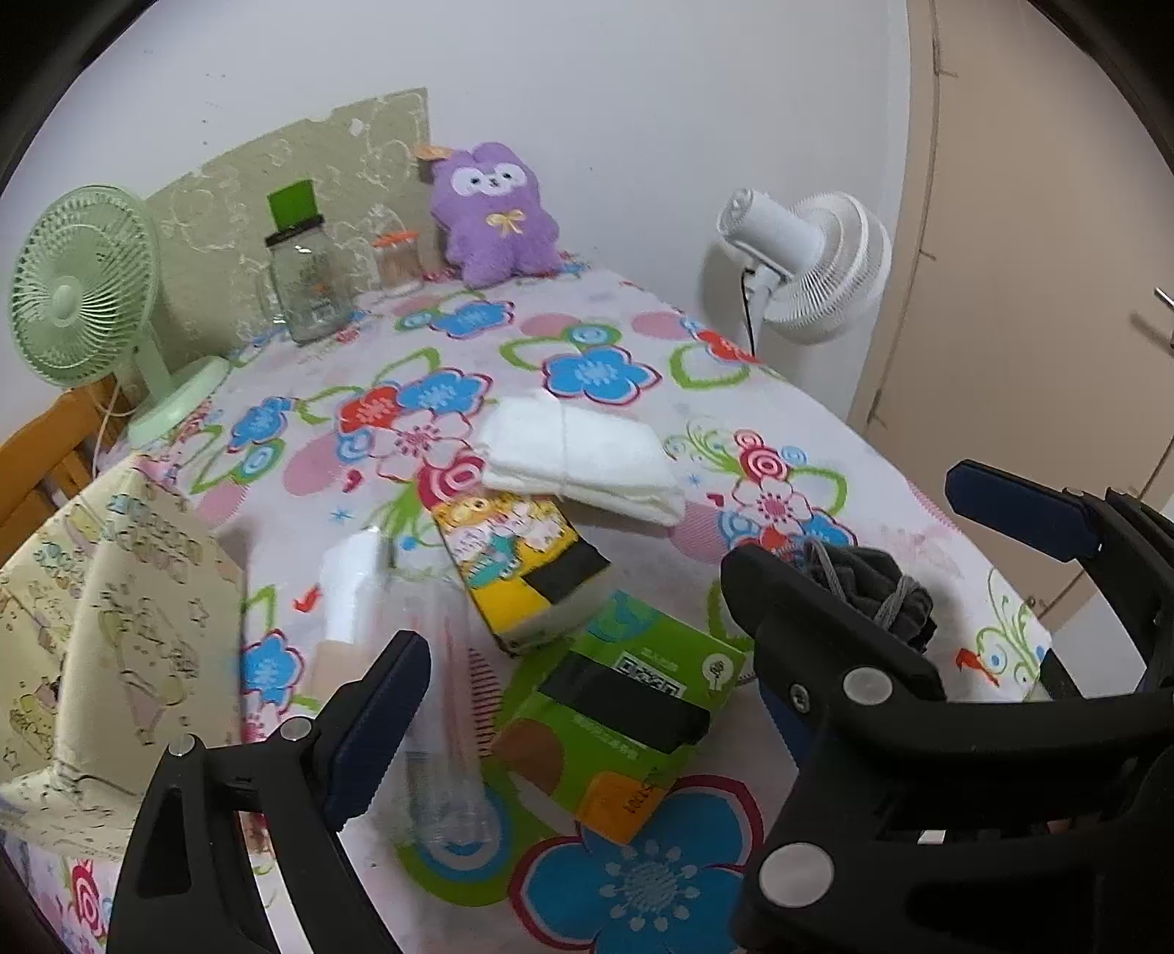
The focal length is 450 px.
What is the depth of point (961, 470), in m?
0.111
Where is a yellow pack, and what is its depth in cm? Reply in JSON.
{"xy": [514, 566], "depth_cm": 16.6}
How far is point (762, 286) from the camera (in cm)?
61.2
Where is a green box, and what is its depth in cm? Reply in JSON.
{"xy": [632, 705], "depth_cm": 12.8}
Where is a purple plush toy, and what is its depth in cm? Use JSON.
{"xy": [492, 213], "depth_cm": 42.0}
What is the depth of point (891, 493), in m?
0.218
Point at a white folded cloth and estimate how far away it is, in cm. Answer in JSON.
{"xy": [580, 459], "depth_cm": 18.4}
